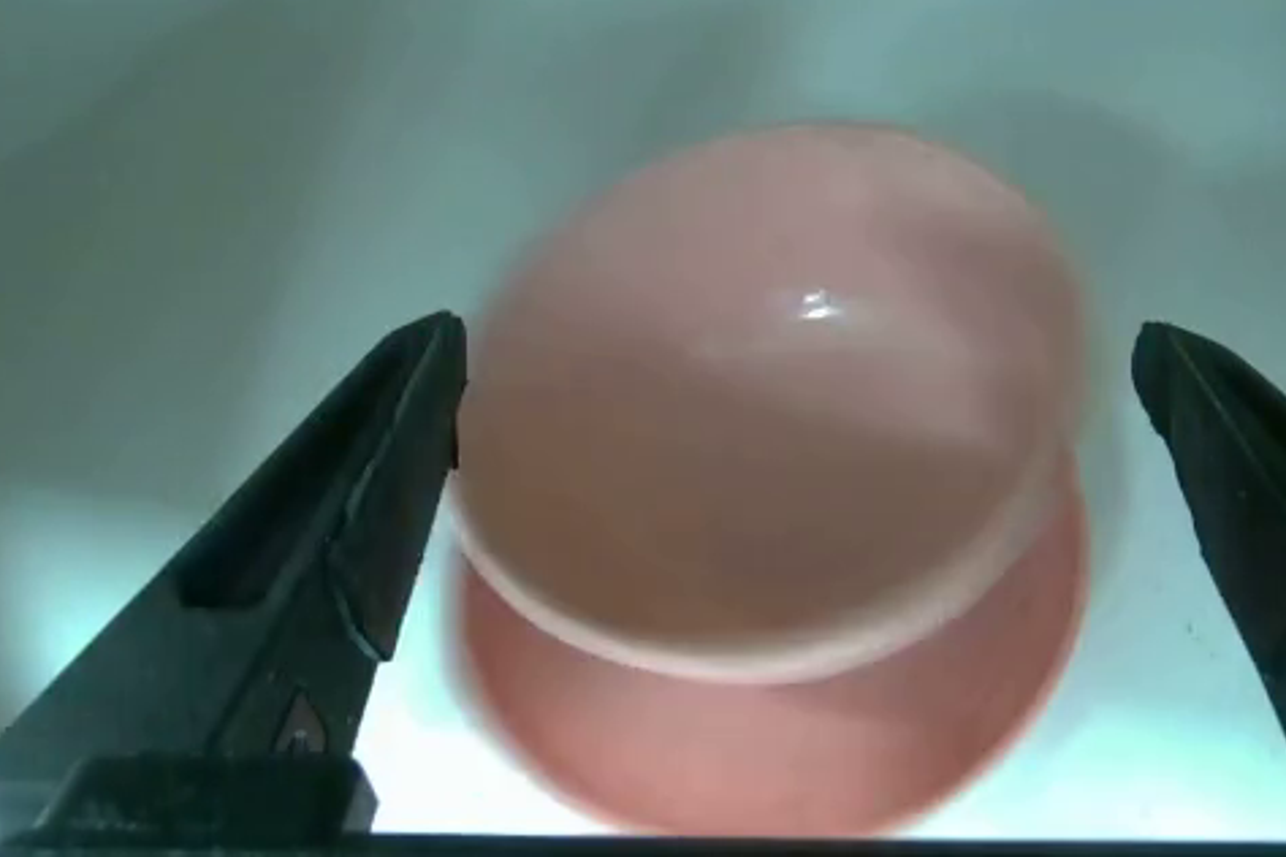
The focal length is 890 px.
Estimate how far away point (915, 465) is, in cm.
23.8
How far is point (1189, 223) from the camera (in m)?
0.325
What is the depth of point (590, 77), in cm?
44.0
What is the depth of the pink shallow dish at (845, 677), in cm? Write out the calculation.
Physical span ≈ 14.6 cm
Edges: (493, 720), (1070, 650)
Span in pixels = √((1070 − 493)² + (720 − 650)²) = 581 px
Depth = focal length × physical span ÷ span in pixels = 890 × 14.6 ÷ 581 = 22.4 cm
